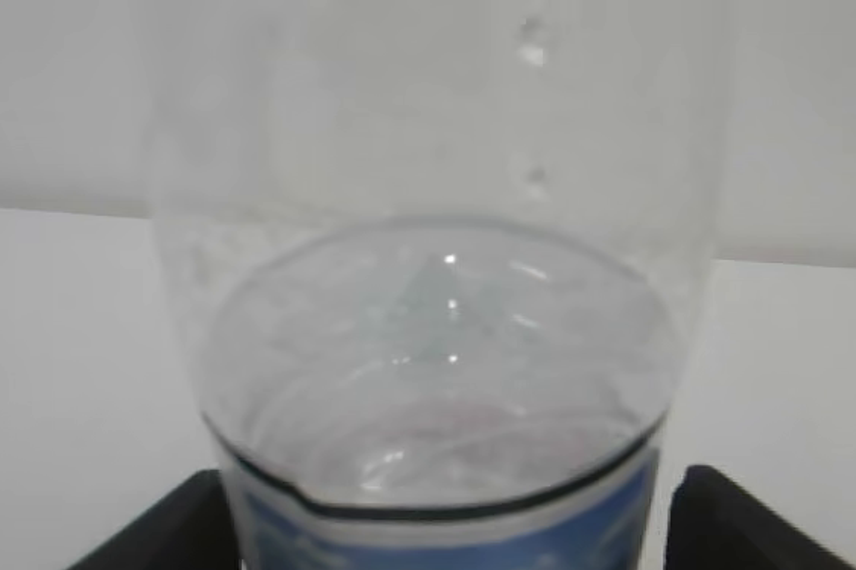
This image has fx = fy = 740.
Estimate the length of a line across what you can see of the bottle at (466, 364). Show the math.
Physical size ~ 17.2 cm
Edges: (192, 364), (681, 364)
Size in the image = 681 - 192 = 489 px
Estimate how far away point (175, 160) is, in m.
0.355
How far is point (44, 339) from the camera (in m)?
0.276
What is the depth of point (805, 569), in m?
0.080
